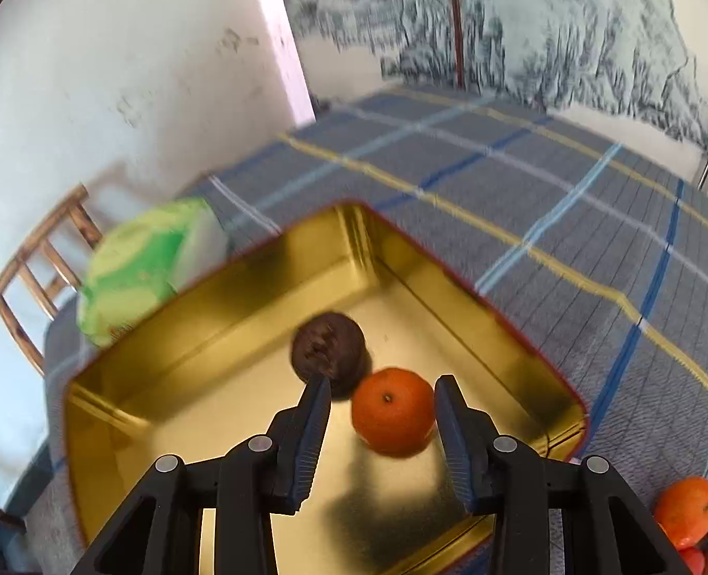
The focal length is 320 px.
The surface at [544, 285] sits 18.0 cm from the camera.
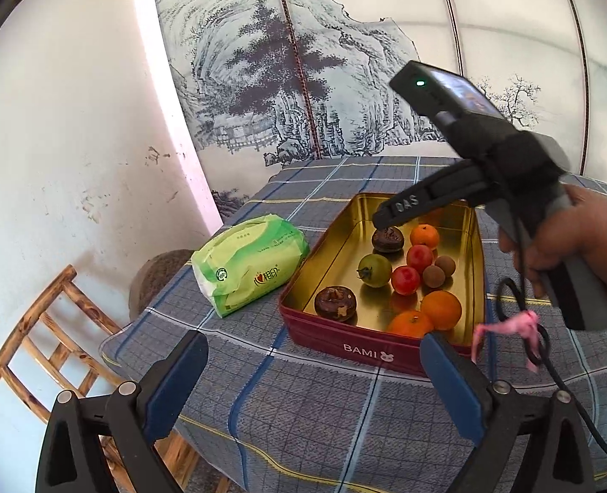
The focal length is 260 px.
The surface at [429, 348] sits 9.2 cm from the camera.
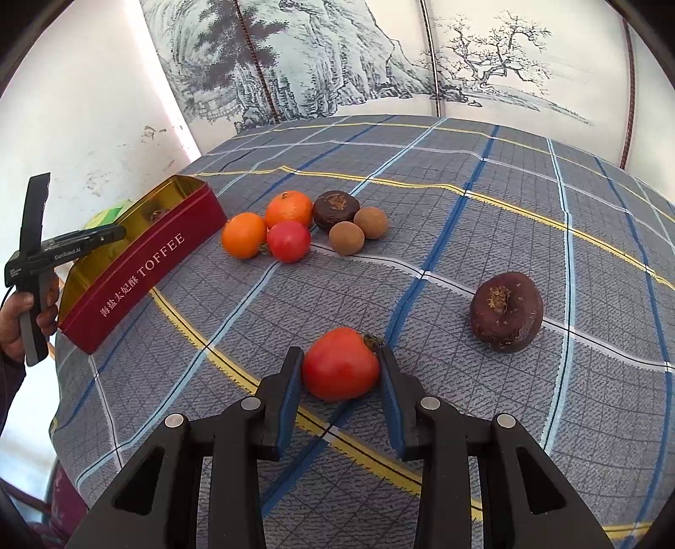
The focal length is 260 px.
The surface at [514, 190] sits 20.3 cm from the camera.
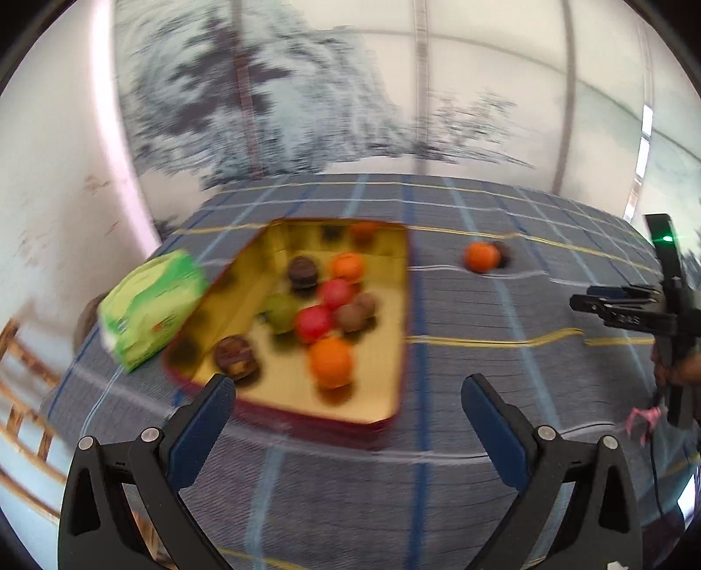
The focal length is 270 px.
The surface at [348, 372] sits 18.9 cm from the camera.
